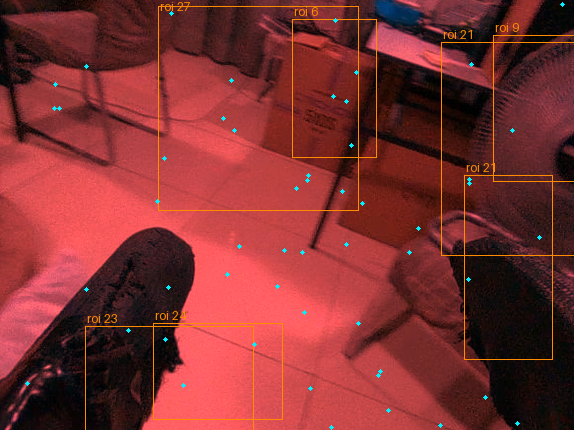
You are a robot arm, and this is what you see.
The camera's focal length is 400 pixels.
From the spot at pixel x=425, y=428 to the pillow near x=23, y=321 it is 88.9 centimetres.
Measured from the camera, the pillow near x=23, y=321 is 55.8 centimetres away.
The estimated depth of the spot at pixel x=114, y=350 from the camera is 6.5 centimetres.
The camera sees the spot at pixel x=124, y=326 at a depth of 6.7 centimetres.
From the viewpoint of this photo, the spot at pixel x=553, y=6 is 91.5 centimetres away.
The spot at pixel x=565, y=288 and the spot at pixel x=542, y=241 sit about 89.0 centimetres from each other.
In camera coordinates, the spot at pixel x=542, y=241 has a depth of 81.9 centimetres.
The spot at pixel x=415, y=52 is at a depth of 120.0 centimetres.
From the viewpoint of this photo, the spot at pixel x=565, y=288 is 6.9 centimetres away.
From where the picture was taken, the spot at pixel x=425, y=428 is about 96.3 centimetres away.
